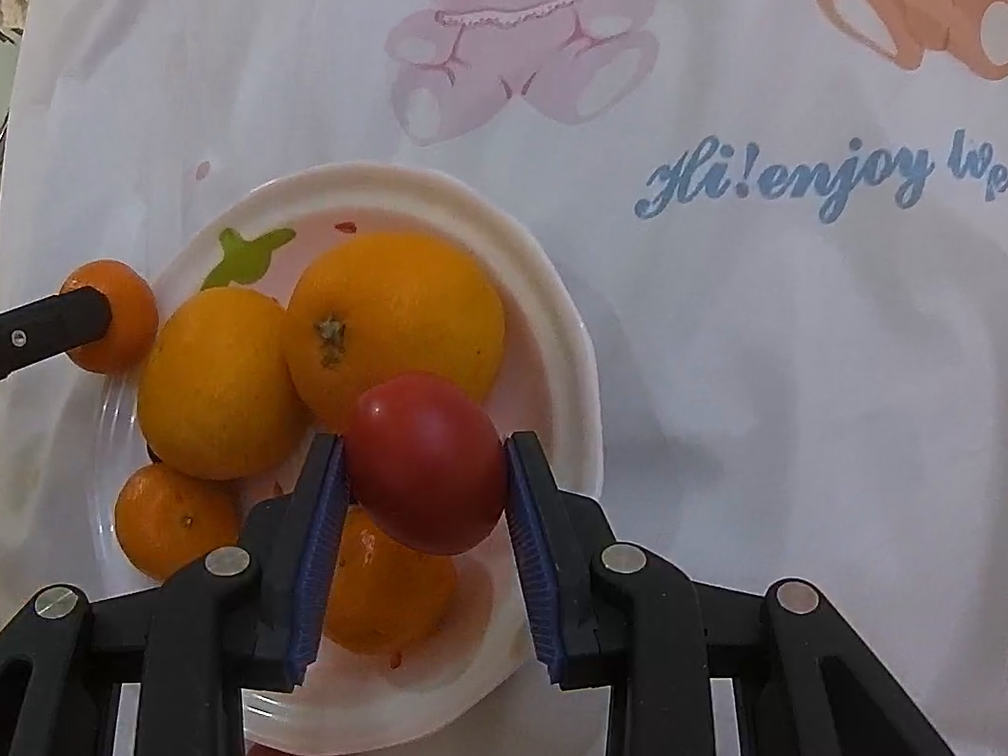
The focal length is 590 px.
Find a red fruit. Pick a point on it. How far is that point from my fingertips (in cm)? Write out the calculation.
Where the fingertips would meet: pixel (430, 464), depth: about 12.9 cm
Red fruit: pixel (424, 457), depth: about 10.3 cm
Ahead = object depth - fingertip depth = 10.3 - 12.9 = -2.6 cm
Right of the fingertips: about -0.1 cm
Down from the fingertips: about -0.9 cm
Straight-line distance = sqrt(ahead^2 + right^2 + down^2) = sqrt((-2.6)^2 + (-0.1)^2 + (-0.9)^2) = 2.8 cm
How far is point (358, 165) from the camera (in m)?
0.201
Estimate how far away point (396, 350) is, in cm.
14.3
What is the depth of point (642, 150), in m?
0.168
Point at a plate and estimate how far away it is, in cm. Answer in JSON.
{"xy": [355, 702], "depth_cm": 14.1}
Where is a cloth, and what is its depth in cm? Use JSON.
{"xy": [874, 247], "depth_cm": 12.4}
